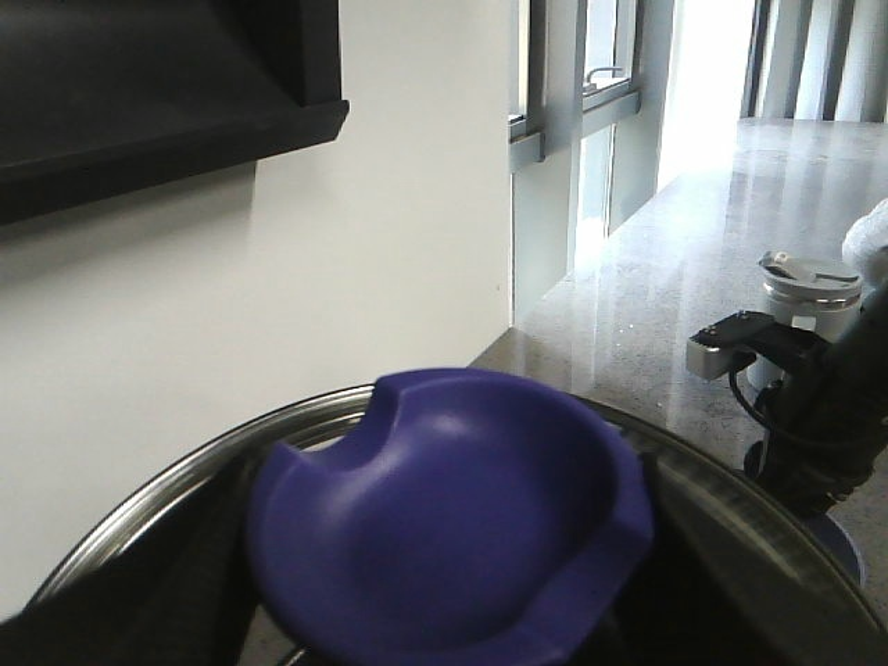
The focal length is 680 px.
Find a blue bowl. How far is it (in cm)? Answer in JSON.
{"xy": [473, 526], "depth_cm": 10.6}
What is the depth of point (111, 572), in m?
0.073
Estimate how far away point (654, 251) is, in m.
1.083
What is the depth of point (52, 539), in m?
0.362
